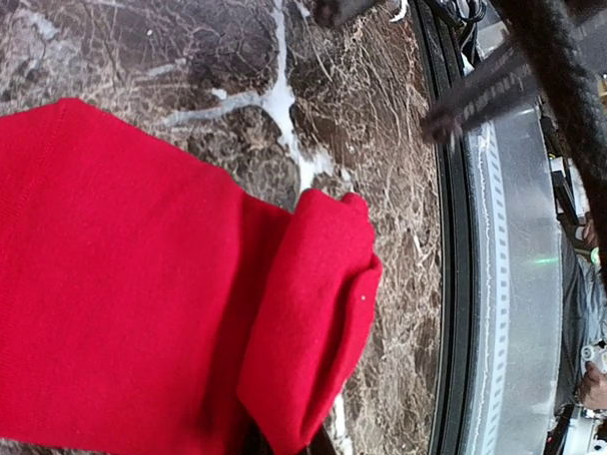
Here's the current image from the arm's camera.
<question>Depth of the red fabric sock located at (x=151, y=308) from the viewer, in cm? Answer in JSON.</question>
<answer>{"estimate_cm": 7.6}</answer>
<question>Give me the in-plane correction for aiming the gripper at the red fabric sock located at (x=151, y=308). (in cm) Answer in JSON. Use signs: + is left and down.</question>
<answer>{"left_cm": 3.2, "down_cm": -3.9}</answer>
